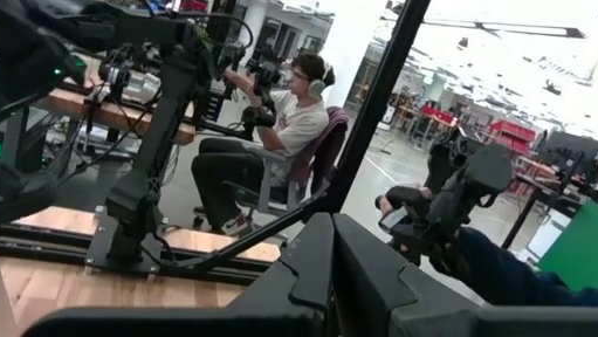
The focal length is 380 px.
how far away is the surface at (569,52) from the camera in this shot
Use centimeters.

416.3

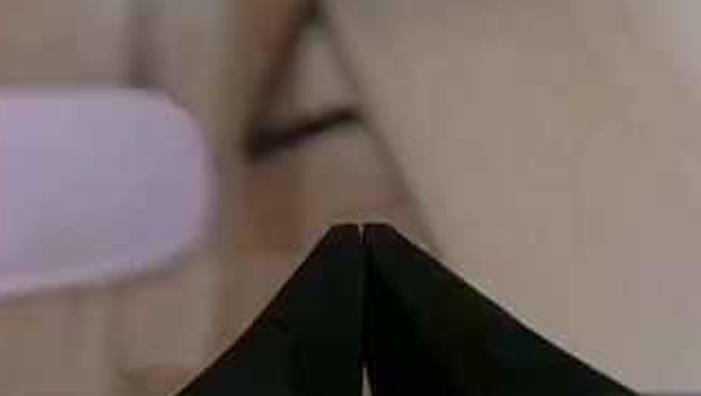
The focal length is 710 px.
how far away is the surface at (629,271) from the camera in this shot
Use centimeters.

19.7

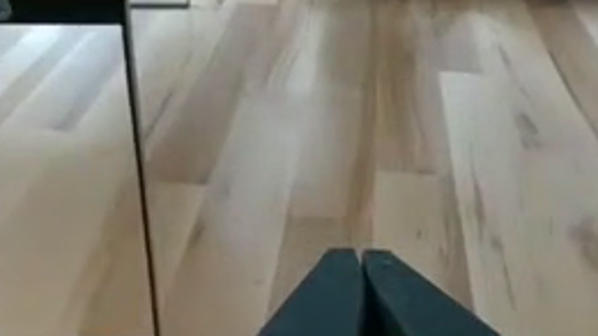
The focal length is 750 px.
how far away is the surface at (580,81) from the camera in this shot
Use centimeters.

53.2

